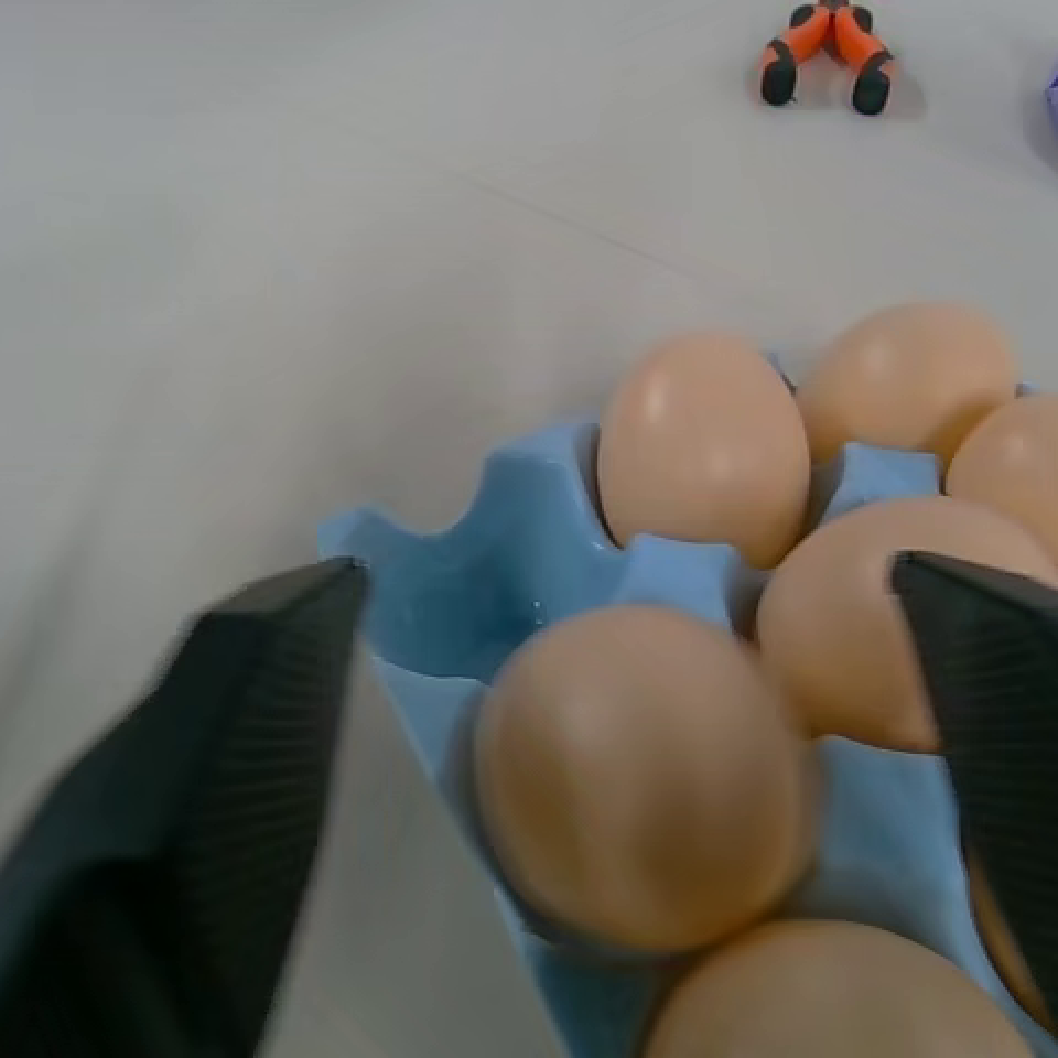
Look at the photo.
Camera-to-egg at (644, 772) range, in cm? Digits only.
10.6
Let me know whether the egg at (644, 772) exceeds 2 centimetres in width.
Yes
